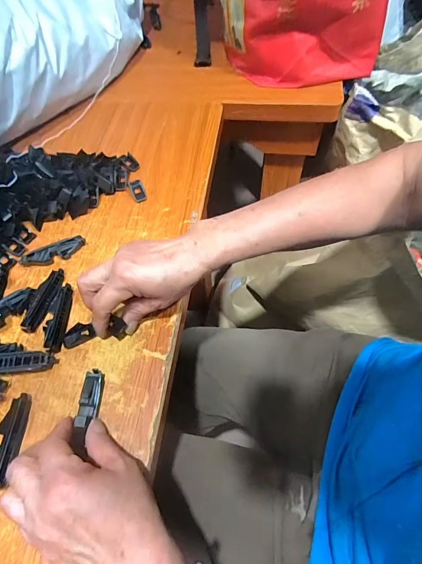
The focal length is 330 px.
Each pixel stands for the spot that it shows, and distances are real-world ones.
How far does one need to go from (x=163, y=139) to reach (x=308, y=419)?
1.515ft

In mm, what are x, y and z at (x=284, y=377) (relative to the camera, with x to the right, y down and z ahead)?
(98, 128, 445)

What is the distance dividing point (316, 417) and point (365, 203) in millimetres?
257

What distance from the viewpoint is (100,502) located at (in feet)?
0.747

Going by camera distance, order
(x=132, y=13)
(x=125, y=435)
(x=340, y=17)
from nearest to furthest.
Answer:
(x=125, y=435) → (x=340, y=17) → (x=132, y=13)

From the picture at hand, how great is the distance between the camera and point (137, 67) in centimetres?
65.1

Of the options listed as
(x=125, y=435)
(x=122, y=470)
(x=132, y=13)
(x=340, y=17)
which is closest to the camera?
(x=122, y=470)

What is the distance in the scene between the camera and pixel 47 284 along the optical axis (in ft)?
1.268

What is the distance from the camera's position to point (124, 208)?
0.457m

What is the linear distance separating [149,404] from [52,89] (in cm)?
49.9

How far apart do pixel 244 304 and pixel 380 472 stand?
1.639ft

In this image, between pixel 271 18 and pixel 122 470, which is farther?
pixel 271 18

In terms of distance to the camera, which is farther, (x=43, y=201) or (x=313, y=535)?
(x=43, y=201)

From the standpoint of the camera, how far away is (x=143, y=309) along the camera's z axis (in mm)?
344

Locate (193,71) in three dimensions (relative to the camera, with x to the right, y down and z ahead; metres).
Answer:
(-0.034, -0.398, 0.639)

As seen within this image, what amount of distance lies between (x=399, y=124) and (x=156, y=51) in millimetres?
492

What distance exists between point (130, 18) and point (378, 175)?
0.595 meters

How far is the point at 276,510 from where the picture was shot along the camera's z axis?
1.151 ft

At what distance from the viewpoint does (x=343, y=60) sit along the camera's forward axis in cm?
56.6

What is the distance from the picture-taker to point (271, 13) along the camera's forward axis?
511mm

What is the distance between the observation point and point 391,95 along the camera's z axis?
760 mm

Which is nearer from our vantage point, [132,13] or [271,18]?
[271,18]

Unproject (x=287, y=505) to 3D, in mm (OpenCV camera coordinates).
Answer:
(82, 241, 354)
